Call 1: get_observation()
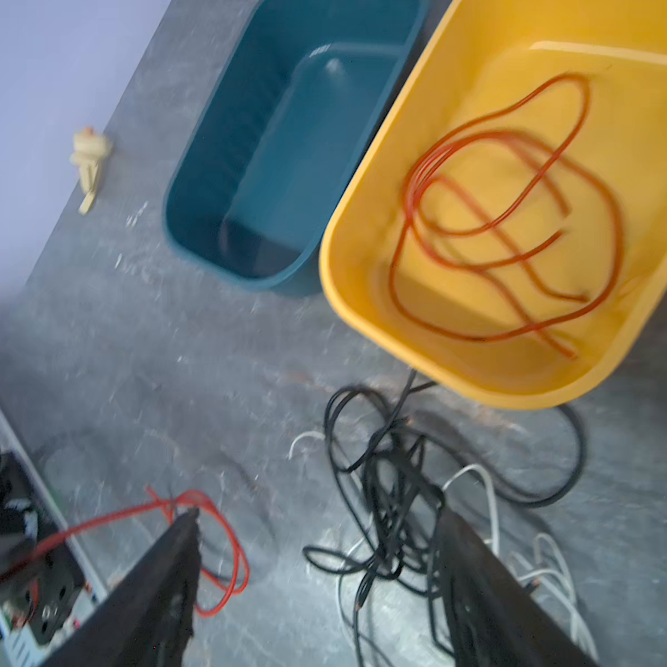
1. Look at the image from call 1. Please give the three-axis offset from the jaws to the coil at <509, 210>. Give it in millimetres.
Right 129 mm, up 38 mm, forward 187 mm.
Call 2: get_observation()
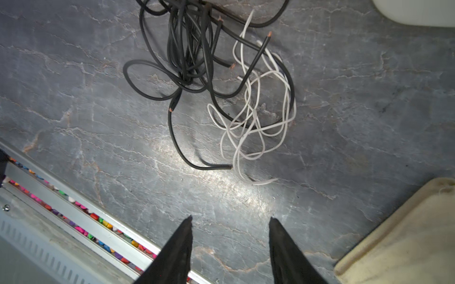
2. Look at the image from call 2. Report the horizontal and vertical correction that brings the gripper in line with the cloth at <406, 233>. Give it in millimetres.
Right 157 mm, down 48 mm.
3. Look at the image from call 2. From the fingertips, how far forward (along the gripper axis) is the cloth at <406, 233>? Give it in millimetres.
26 mm.
